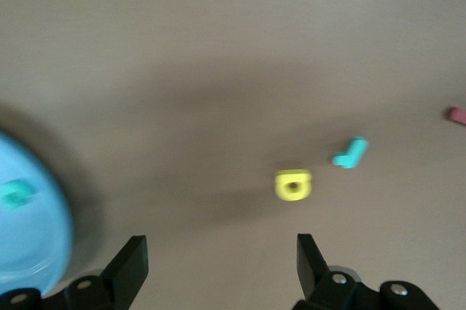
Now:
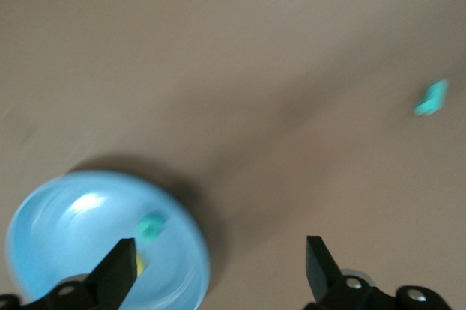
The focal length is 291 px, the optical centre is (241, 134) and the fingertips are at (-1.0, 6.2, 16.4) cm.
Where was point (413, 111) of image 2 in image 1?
[331, 159]
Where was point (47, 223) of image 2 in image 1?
out of view
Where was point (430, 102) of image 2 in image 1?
[348, 158]
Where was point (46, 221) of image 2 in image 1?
out of view
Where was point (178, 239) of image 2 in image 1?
[45, 216]
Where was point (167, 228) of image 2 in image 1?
[35, 201]
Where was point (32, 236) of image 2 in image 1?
out of view
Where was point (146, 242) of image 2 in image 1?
[6, 207]
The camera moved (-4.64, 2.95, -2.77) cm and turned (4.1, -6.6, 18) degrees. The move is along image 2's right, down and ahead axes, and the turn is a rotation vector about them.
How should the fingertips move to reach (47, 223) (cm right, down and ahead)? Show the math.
Match in image 1: out of view, so can't triangulate
Estimated depth ≈ 29.0 cm
Right of the camera ≈ -19.5 cm
Down from the camera ≈ 9.0 cm
Offset = (right, down, depth) - fingertips = (-19.5, 9.0, 29.0) - (-1.0, 6.2, 16.4) = (-18.5, 2.8, 12.6) cm
If I closed now, would that point be between the fingertips? no
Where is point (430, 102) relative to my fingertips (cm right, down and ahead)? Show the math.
Match in image 1: (348, 158)
Lens distortion: small
Corrected for the turn = (348, 158) rotated by (-4.1, 6.6, -18) degrees = (394, 139)
Shift in y = 139 - 102 = 37 px
Pixels from centre = 139 - 134 = 5 px
Depth = (focal length × move down - pixels from centre × move ahead) / shift = (291 × 2.95 - 5 × (-2.77)) / 37 = (858.45 - (-13.85)) / 37 = 872.3 / 37 = 23.6 cm
Right of the camera ≈ 15.5 cm
Down from the camera ≈ -2.6 cm
Offset = (right, down, depth) - fingertips = (15.5, -2.6, 23.6) - (-1.0, 6.2, 16.4) = (16.5, -8.8, 7.2) cm
If I closed now, would that point be between the fingertips? no
